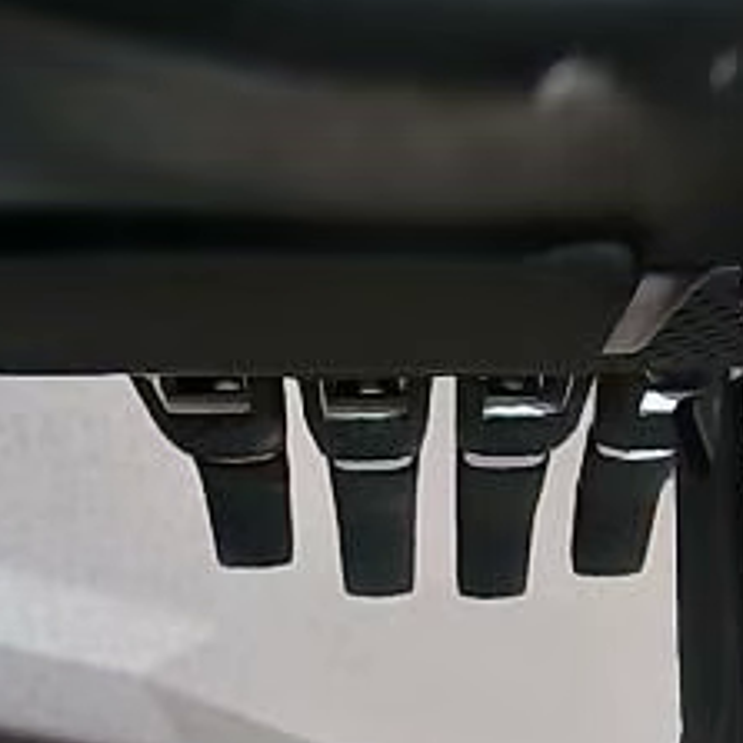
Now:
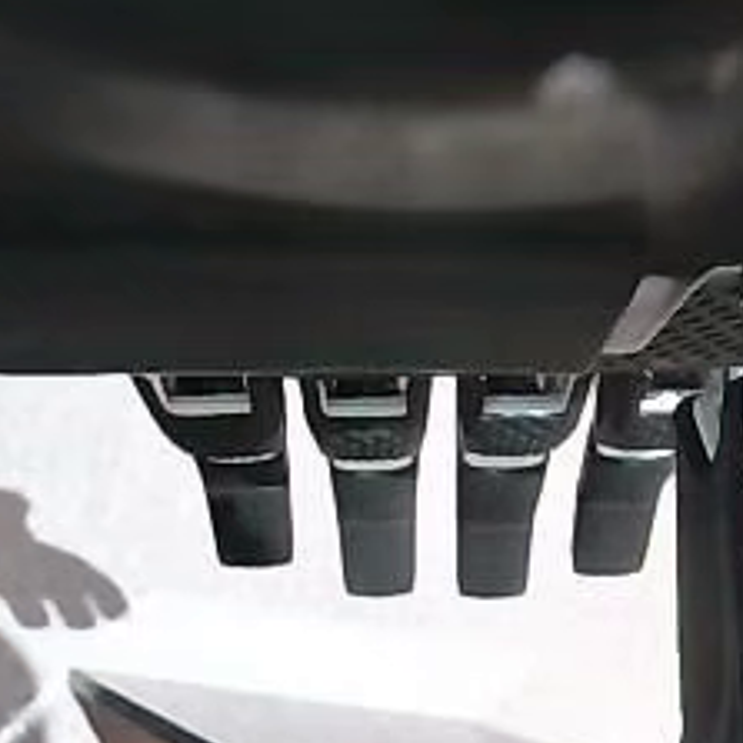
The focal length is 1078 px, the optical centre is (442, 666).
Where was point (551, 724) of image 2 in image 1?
[231, 689]
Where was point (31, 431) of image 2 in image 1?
out of view
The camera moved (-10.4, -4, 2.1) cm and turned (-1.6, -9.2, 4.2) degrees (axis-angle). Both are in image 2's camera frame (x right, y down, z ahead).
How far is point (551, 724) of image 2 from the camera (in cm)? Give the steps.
Same point in image 1: (231, 689)
Lens distortion: small
Without the rotation = (231, 689) rotated by (1.6, 9.2, -4.2) degrees = (408, 668)
Shift in x = 408 - 551 = -143 px
Pixels from centre = 408 - 442 = -34 px
Depth = (focal length * move right - pixels from centre * move ahead) / shift = (1078 * (-10.4) - (-34) * 2.1) / (-143) = (-11211.2 - (-71.4)) / (-143) = -11139.8 / (-143) = 77.9 cm
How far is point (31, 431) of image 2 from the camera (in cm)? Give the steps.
Same point in image 1: out of view, so can't triangulate
Depth ≈ 59.3 cm
